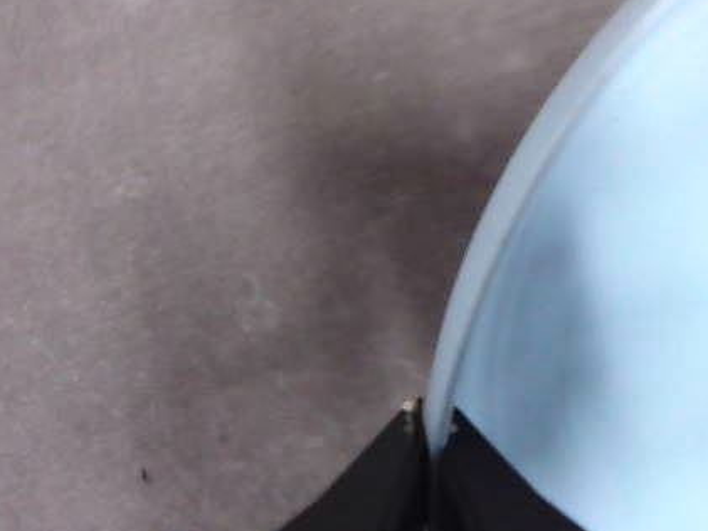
Q: Compared with the surface at (71, 358), is the surface at (528, 431) closer to the camera?
A: yes
Q: The surface at (705, 509) — depth in centimeters?
A: ~17.1 cm
Q: Am I right that the surface at (697, 474) is closer to the camera than the surface at (214, 120), or not?
A: yes
Q: Estimate the real-world distance between the surface at (51, 130) and the surface at (325, 34). Give it in centimeters.
A: ~11.8 cm
Q: Can you estimate how far the surface at (214, 120) is from the surface at (697, 474) in centimeters?
A: ~22.8 cm
Q: How far back from the lens is the surface at (325, 34) in centimeters?
A: ~32.5 cm
